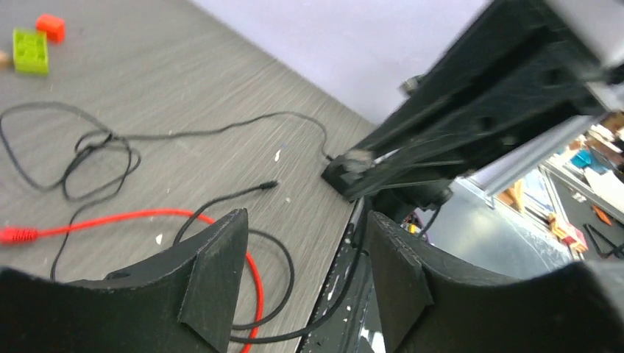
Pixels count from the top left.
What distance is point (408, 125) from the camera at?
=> 6.5in
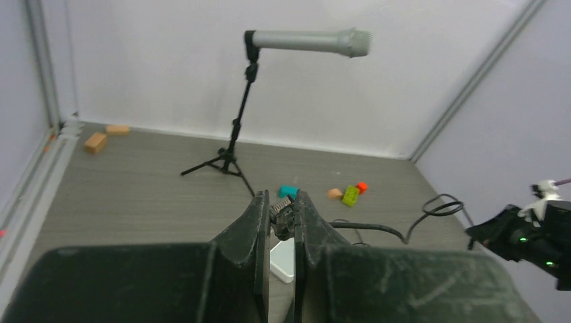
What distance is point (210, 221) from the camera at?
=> 24.8in
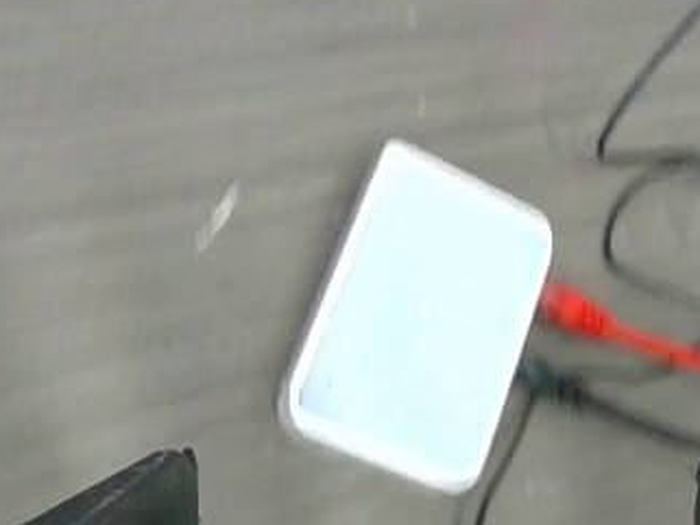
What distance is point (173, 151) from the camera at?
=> 13.1in
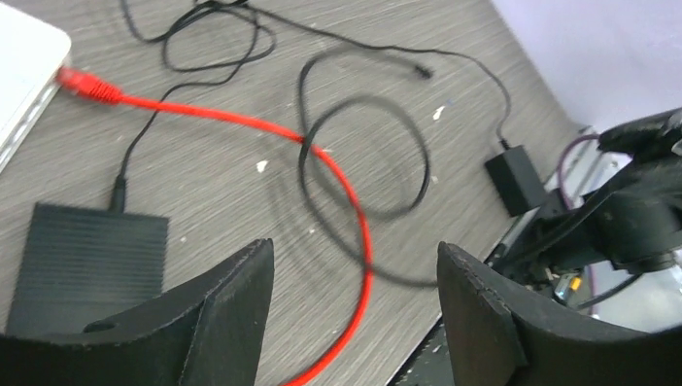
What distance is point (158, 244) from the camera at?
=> 9.6in
